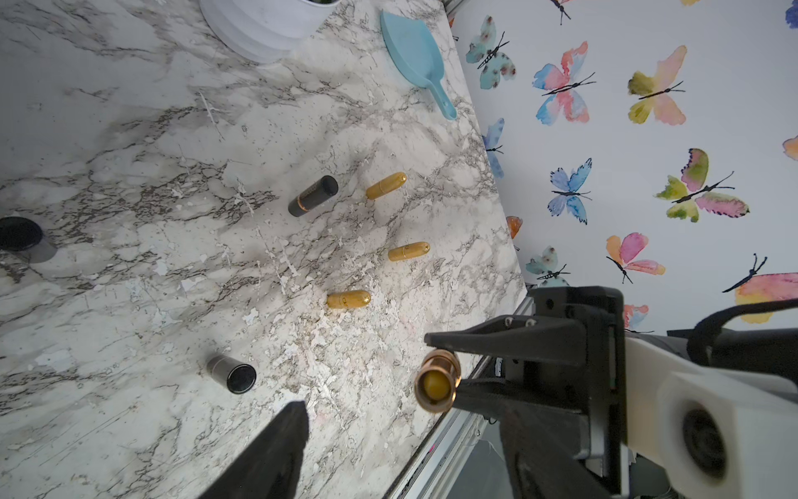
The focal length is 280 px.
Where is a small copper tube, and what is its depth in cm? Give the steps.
Location: (436, 381)
Opposite edges: (417, 374), (456, 387)
Size in pixels = √((456 − 417)² + (387 − 374)²) = 41 px
Real size ≈ 1.9 cm
Distance from the camera = focal length × real size ÷ size in pixels = 280 × 1.9 ÷ 41 = 13.0 cm
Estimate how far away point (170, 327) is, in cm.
23.9
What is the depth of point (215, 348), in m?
0.259
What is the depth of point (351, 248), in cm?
37.9
